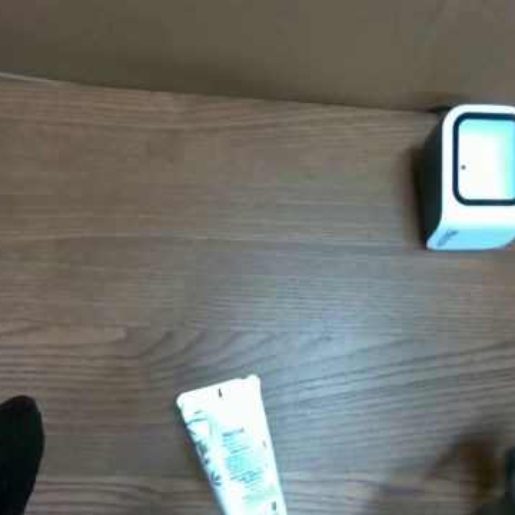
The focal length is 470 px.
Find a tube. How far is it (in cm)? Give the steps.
Location: (223, 414)
Endpoints: (199, 458), (271, 444)
Size in the image = √((271 − 199)² + (458 − 444)²) = 73 px
Physical size ≈ 6.0 cm
Distance from the camera = focal length × physical size ÷ size in the image = 470 × 6.0 ÷ 73 = 38.6 cm
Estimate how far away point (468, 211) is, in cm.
42.0
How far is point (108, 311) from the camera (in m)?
0.423
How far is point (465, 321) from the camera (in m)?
0.457
